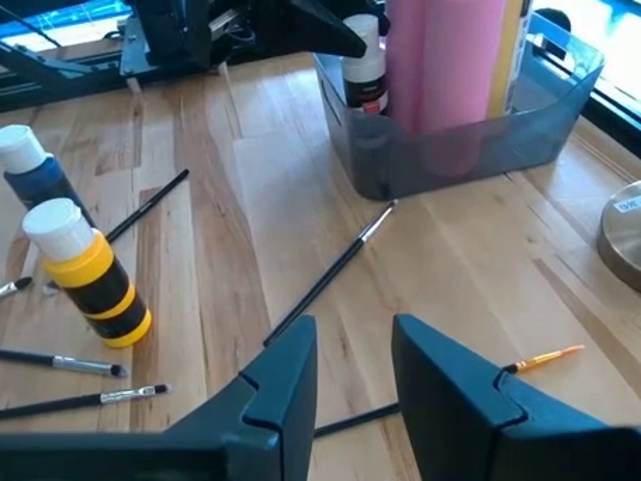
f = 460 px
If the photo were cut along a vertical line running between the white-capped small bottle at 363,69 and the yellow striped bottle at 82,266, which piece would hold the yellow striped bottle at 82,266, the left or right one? Left
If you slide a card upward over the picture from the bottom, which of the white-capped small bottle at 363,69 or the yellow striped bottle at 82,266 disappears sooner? The yellow striped bottle
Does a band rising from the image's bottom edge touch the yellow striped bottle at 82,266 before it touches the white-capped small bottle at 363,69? Yes
